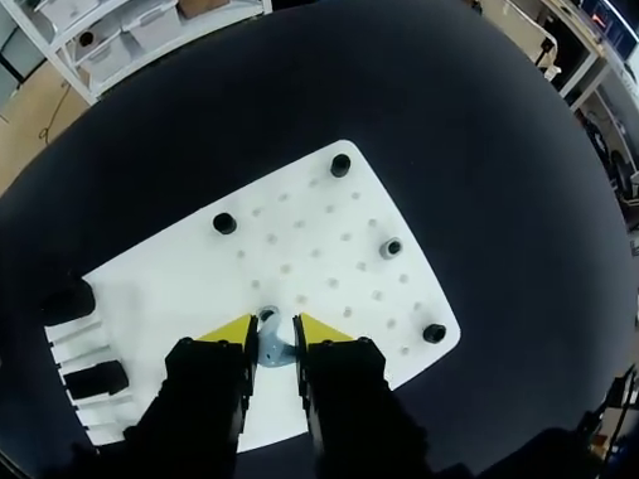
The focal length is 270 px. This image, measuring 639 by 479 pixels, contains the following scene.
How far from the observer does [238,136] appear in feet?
0.581

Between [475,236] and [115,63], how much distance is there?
62.75 inches

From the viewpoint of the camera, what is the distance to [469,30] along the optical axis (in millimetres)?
234

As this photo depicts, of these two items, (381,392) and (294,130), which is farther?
(294,130)

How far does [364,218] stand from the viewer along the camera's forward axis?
0.163 meters

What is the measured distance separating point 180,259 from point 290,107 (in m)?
0.135

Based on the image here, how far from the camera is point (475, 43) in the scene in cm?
22.7

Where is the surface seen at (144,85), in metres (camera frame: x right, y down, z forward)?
(-0.169, -0.152, 0.187)

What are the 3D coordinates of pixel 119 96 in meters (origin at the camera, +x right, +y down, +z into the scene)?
(-0.200, -0.145, 0.185)

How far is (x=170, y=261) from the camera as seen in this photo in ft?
0.493

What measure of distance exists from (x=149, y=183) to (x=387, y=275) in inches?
7.03

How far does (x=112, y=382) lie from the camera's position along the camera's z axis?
0.103 m

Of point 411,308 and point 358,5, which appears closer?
point 411,308

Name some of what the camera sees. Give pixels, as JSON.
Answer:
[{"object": "tiny blue earbud", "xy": [274, 346]}]

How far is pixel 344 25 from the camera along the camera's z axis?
212mm

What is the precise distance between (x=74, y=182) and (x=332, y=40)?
281 millimetres

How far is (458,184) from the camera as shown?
17.9 centimetres

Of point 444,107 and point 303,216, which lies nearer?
point 303,216
